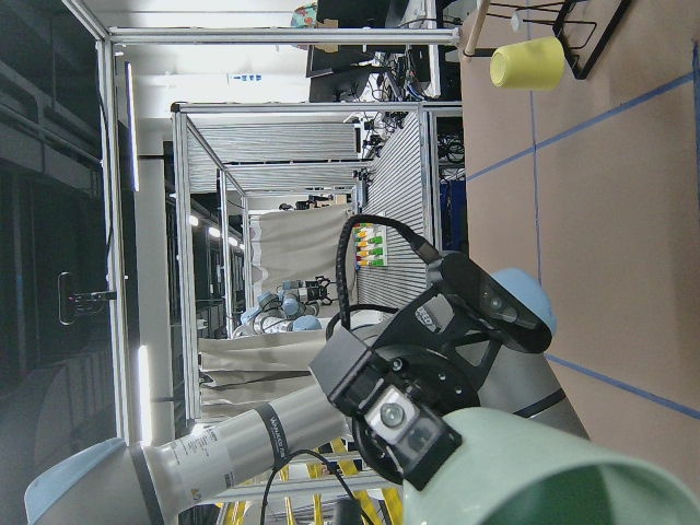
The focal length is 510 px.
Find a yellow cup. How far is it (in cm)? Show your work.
Position in the image: (531, 65)
Opposite edges: (490, 73), (564, 61)
Apparent size = sqrt((564 - 490)^2 + (73 - 61)^2) = 75 px
Real size: about 10.3 cm
Distance = focal length * real size / apparent size = 510 * 10.3 / 75 = 70.0 cm
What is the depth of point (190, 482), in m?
0.505
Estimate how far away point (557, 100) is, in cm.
88.5
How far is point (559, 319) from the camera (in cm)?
92.0
